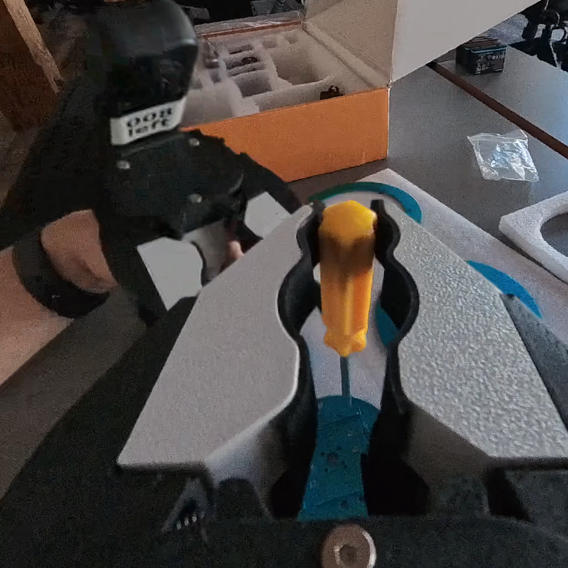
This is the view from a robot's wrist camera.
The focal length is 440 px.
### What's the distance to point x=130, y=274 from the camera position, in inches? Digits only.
8.7

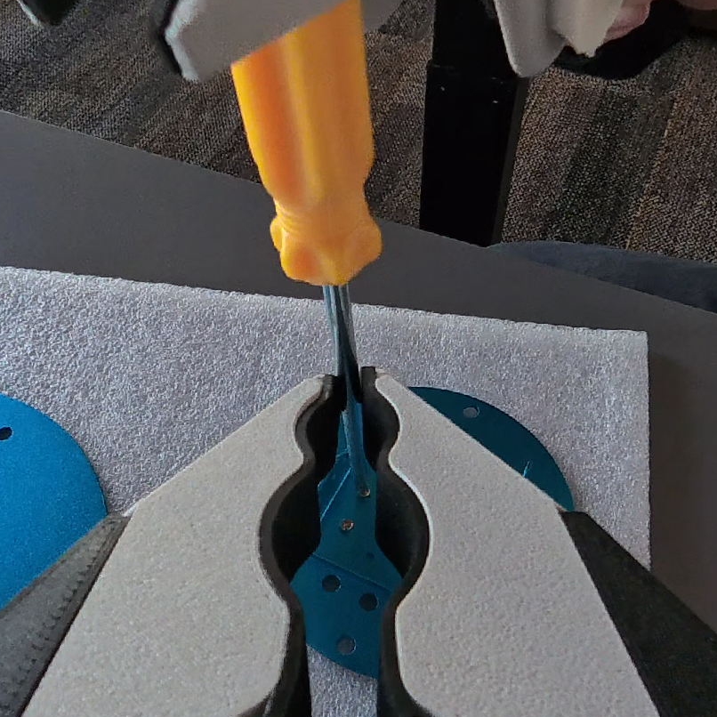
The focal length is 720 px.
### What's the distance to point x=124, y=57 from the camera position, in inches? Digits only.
62.5

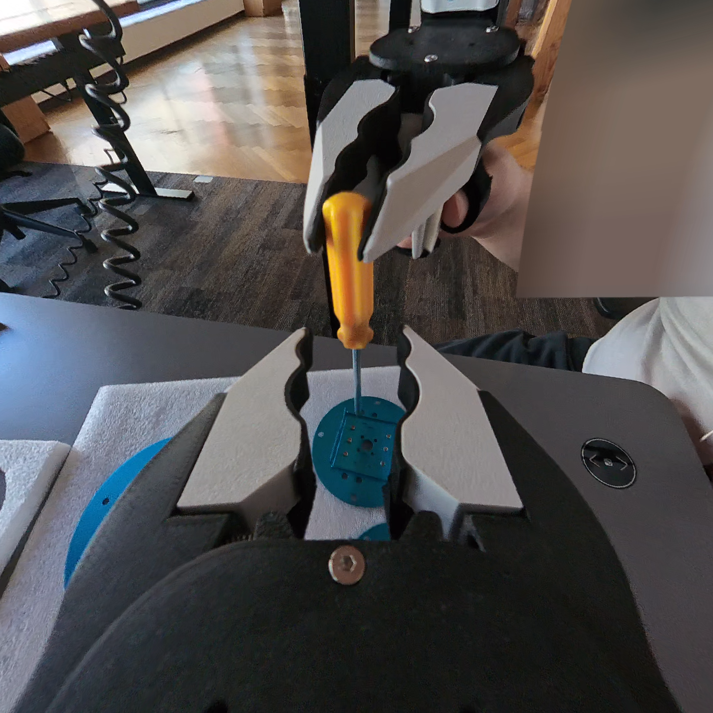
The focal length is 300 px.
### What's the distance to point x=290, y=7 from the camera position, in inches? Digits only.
196.5

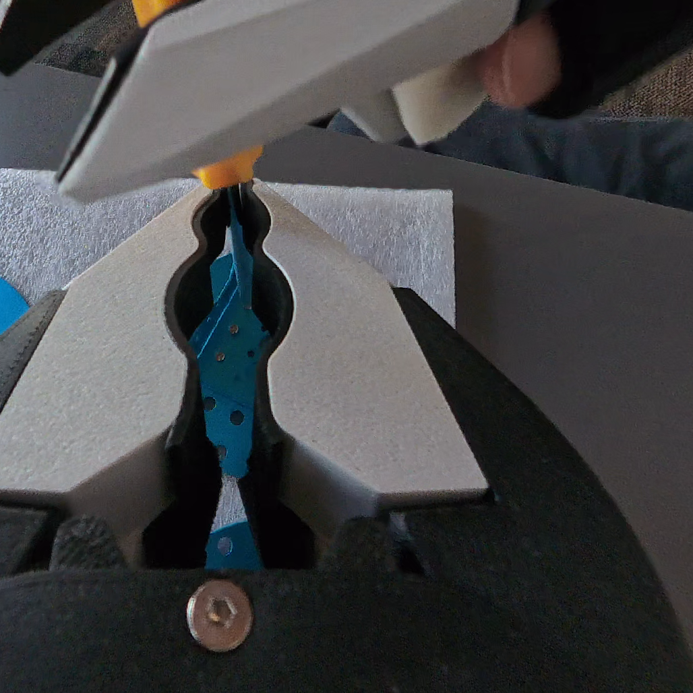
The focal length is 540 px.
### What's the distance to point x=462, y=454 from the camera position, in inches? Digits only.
3.0

